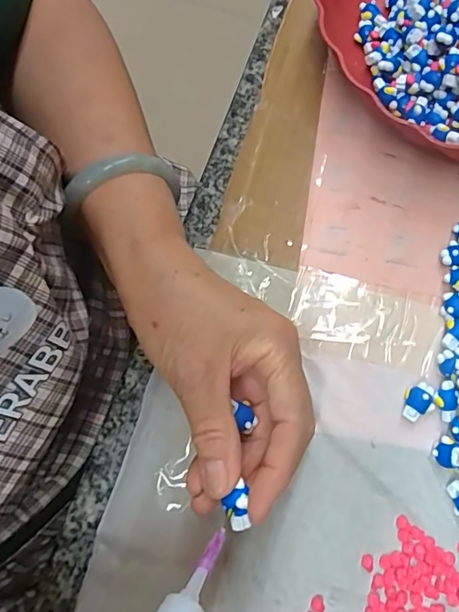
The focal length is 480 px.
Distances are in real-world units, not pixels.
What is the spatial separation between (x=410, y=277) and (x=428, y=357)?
4.9cm

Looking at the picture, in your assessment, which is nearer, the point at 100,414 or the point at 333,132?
the point at 333,132

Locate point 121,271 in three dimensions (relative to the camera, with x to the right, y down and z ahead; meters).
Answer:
(-0.049, -0.019, 0.251)

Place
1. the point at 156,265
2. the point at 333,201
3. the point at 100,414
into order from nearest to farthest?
the point at 156,265 → the point at 333,201 → the point at 100,414

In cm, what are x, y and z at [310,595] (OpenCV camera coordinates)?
(4.6, 14.8, 26.2)

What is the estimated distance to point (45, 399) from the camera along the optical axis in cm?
26.2

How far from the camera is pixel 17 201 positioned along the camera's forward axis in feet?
0.78

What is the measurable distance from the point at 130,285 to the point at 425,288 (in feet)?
0.55

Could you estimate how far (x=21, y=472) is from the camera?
269mm

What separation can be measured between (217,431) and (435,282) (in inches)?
6.10

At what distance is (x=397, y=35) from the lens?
29.7cm

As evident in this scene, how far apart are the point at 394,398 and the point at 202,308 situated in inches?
4.90

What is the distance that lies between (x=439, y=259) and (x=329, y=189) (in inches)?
3.28

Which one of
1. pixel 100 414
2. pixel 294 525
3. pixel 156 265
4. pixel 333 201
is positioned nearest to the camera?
pixel 156 265

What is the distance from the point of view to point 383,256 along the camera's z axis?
0.935 feet

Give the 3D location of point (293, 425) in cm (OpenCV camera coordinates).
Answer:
(3.2, 5.3, 22.5)

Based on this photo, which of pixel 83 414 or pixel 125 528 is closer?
pixel 125 528

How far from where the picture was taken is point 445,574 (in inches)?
9.76

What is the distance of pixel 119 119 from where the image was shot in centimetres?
28.9

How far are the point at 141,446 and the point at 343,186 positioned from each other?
0.638 feet

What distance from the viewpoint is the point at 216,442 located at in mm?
229

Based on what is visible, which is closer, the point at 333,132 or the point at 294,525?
the point at 294,525

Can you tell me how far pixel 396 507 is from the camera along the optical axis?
0.26 metres
